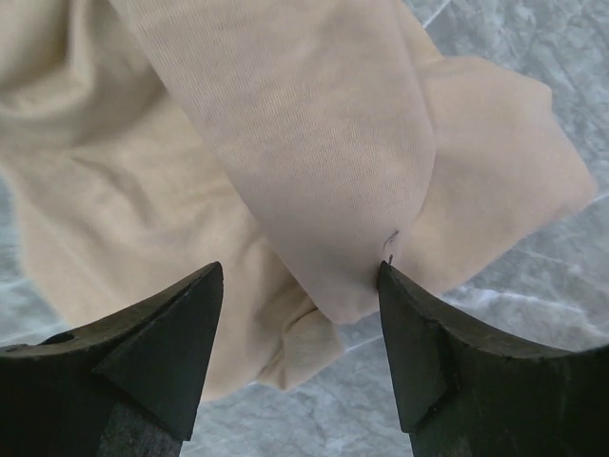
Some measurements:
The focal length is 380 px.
**Question:** Tell me the along-axis distance from the gripper's tips to the tan cloth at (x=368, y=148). Use centimetres.
**Answer:** 5.1 centimetres

**Question:** How far do the fingertips need to slide left or right to match up with the tan cloth in centimetres?
**Answer:** right: 3.0 centimetres

